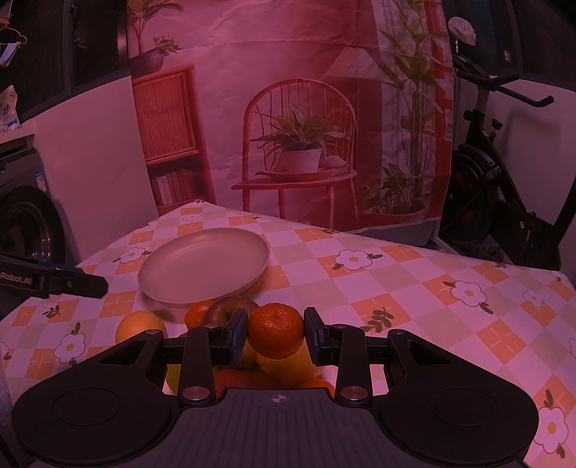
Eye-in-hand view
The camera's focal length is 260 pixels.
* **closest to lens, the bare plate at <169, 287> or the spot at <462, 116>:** bare plate at <169, 287>
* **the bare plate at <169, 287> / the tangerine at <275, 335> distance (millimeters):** 275
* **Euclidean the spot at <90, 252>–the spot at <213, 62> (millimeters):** 1122
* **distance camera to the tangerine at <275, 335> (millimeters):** 133
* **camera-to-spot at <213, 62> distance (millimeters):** 674
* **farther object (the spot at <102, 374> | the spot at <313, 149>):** spot at <313, 149>
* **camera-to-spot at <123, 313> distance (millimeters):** 323
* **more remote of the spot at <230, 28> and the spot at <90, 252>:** spot at <90, 252>
